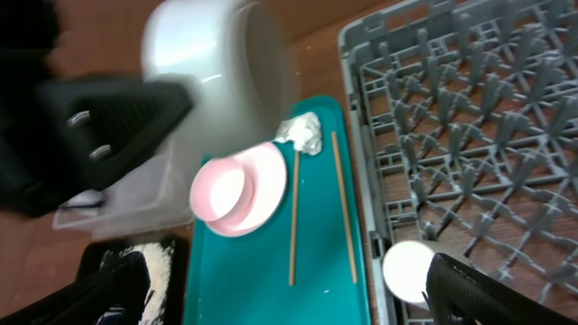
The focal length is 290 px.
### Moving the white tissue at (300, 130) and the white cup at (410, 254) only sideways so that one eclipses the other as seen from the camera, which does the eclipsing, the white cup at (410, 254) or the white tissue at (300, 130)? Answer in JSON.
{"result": "the white cup"}

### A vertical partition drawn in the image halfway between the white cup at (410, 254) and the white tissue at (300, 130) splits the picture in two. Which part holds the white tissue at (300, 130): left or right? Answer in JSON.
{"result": "left"}

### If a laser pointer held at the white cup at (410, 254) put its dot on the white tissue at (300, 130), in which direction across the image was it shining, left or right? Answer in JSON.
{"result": "left"}

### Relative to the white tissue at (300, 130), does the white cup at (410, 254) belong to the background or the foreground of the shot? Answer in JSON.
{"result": "the foreground"}

